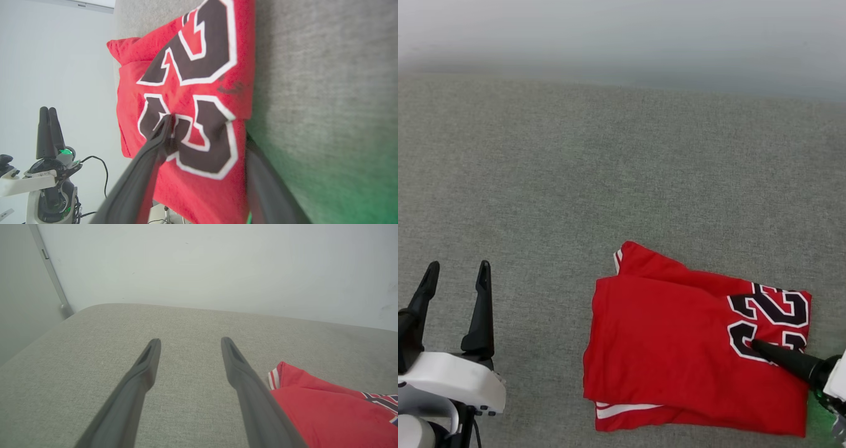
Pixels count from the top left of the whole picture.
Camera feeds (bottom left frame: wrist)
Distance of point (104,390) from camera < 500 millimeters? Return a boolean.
True
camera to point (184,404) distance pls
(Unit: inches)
The camera is 8.2 inches from point (184,404).
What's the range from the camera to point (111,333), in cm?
Looks like 33.2 centimeters.
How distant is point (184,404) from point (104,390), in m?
They're about 0.120 meters apart.
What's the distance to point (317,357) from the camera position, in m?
I'd say 0.301 meters.
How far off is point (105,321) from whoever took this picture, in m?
Roughly 0.377 meters from the viewpoint.
